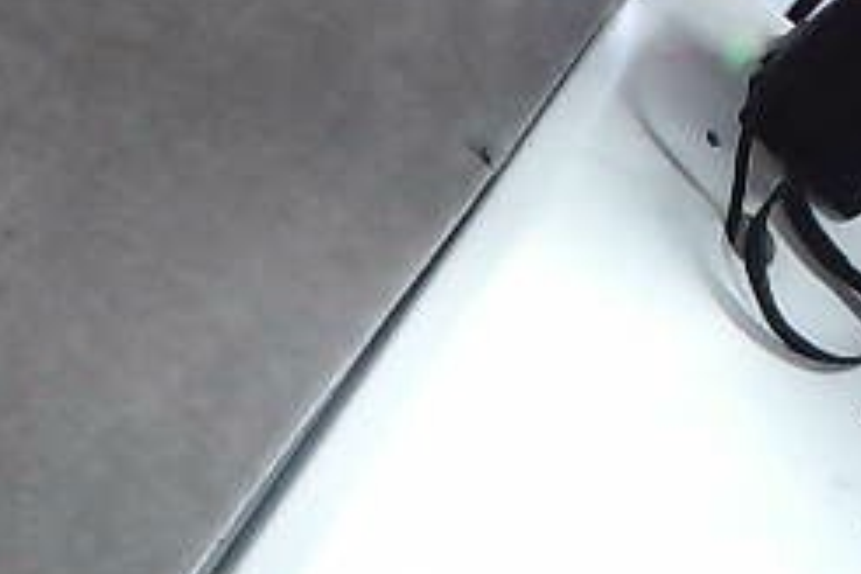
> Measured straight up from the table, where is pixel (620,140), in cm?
It's 0.0 cm up.
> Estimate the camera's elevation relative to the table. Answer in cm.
It's 33.0 cm up.
